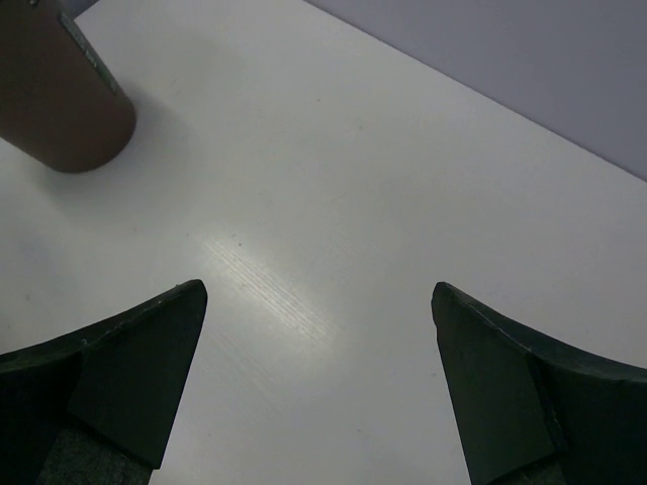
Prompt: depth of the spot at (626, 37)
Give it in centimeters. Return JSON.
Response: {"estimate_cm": 38}

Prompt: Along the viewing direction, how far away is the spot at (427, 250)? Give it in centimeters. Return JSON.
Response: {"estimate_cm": 48}

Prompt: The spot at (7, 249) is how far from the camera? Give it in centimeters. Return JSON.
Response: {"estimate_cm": 54}

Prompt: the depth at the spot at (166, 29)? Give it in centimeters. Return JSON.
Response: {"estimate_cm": 67}

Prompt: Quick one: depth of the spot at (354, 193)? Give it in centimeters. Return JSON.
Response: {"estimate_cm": 52}

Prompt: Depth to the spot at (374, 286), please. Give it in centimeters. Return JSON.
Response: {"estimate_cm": 47}

